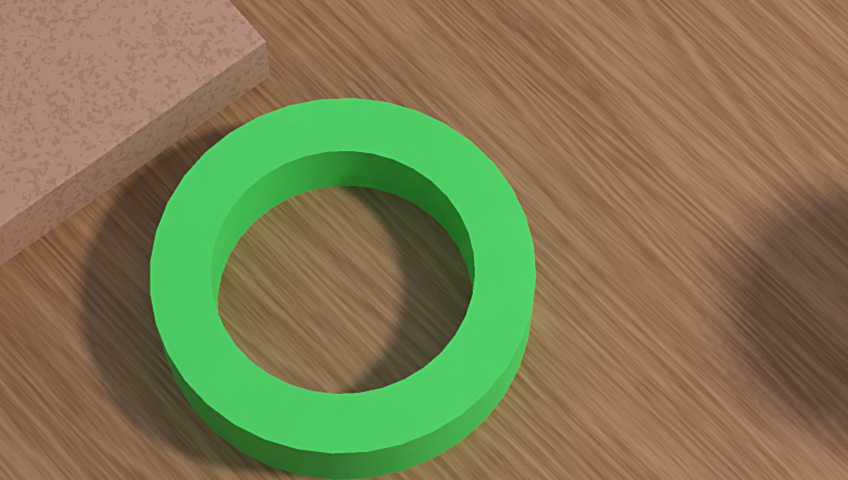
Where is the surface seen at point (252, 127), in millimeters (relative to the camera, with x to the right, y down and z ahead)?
(-51, -33, 649)

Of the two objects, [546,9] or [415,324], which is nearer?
[415,324]

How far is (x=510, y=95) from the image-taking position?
680mm

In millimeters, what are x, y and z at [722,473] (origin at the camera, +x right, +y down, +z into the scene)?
(86, 67, 631)

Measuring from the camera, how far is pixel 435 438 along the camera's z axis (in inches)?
24.30

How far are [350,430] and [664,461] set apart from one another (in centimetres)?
9.3

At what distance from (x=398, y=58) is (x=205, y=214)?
0.089 m

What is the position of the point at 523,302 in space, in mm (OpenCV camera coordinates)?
(28, 18, 626)

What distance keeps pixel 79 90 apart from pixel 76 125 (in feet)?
0.038

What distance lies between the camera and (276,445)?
0.611m

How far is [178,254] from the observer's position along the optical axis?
0.632 metres

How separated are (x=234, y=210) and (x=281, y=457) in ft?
0.246

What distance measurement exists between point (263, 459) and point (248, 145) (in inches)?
3.64

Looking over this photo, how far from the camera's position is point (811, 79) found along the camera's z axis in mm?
683

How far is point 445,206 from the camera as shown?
64.7 centimetres

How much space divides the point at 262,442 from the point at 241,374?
0.066ft

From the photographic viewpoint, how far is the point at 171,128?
663mm

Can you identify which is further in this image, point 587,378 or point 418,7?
point 418,7

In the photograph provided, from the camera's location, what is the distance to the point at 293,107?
65.1 centimetres

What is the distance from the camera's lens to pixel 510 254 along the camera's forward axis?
63.2cm
